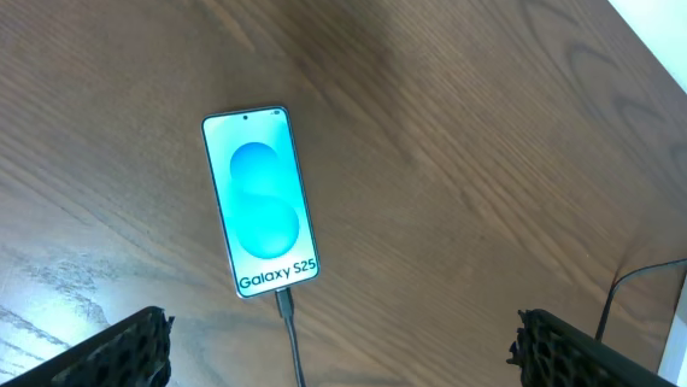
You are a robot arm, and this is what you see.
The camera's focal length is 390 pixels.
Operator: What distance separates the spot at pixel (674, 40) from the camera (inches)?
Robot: 20.2 in
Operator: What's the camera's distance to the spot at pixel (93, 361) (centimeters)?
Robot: 6.9 cm
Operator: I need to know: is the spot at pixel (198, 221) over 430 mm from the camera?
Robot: nope
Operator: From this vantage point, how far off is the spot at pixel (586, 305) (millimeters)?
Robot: 476 mm
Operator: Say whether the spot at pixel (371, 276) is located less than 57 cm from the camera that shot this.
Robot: yep
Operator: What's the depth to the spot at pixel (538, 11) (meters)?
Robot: 0.453 m
